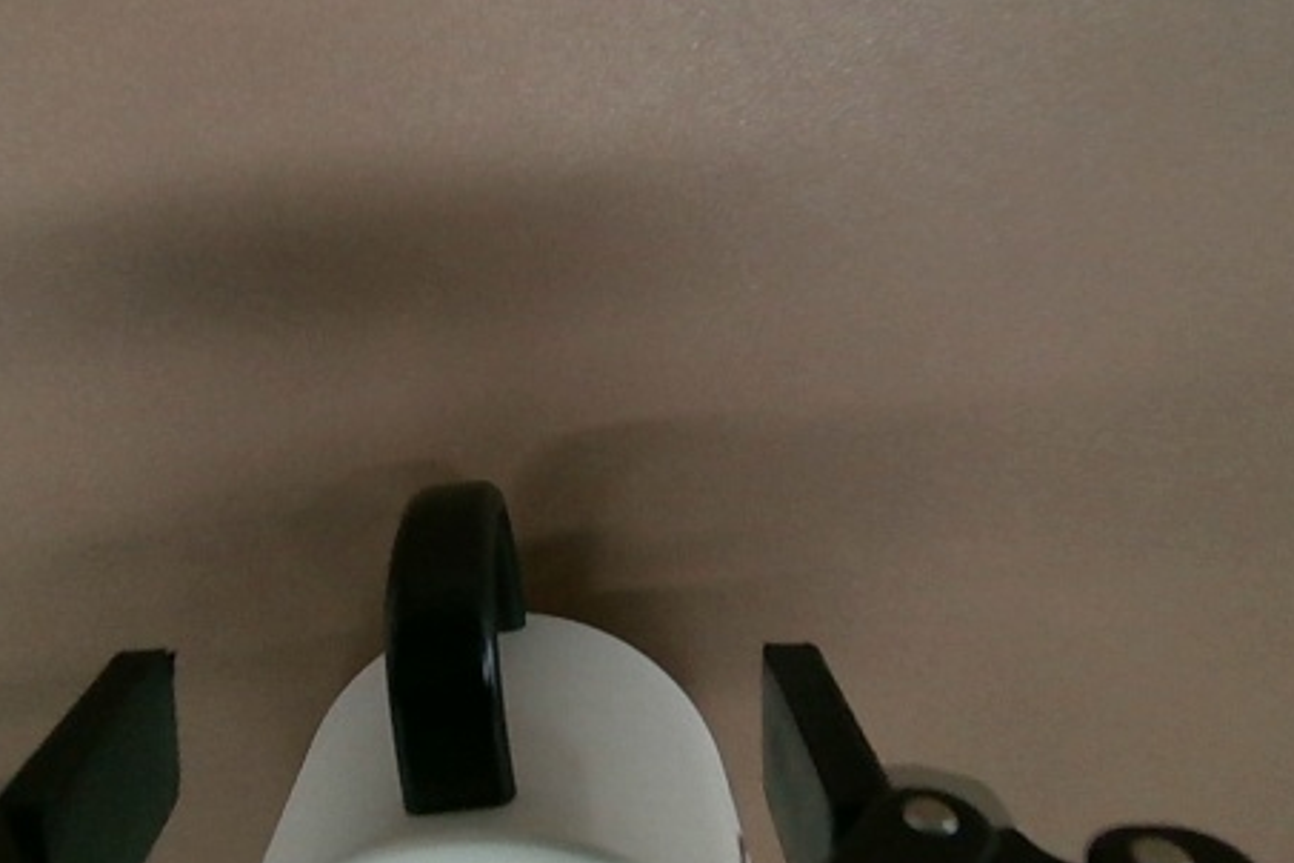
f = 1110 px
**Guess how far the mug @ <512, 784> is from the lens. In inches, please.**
6.2

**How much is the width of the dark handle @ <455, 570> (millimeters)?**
15

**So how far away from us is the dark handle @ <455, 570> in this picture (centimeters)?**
16.7

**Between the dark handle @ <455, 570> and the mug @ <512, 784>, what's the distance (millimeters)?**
31

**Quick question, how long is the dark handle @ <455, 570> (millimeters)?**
51

